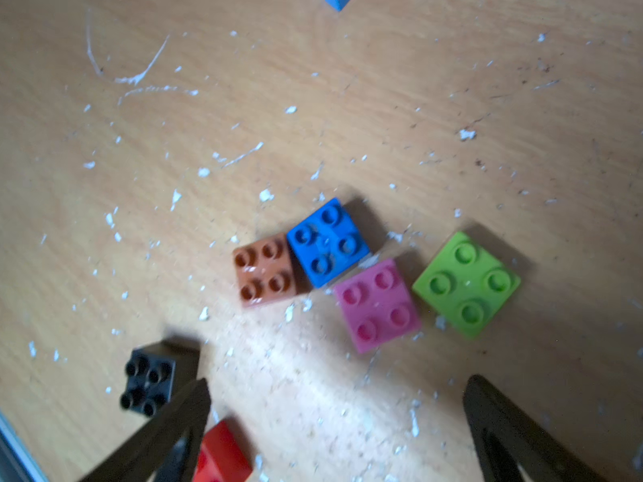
**Can you measure the table at (65,167) to the pink brick at (377,305)?
[A] 0.263 metres
[B] 0.514 metres**
A

**What is the distance between the camera and the pink brick at (377,305)?
[A] 0.185 metres
[B] 0.123 metres**
B

**In terms of distance from the camera, by what margin does the spot at pixel (30,137) exceed the spot at pixel (369,227)?
[A] 0.760 metres
[B] 0.089 metres
[C] 0.182 metres
[D] 0.372 metres**
B

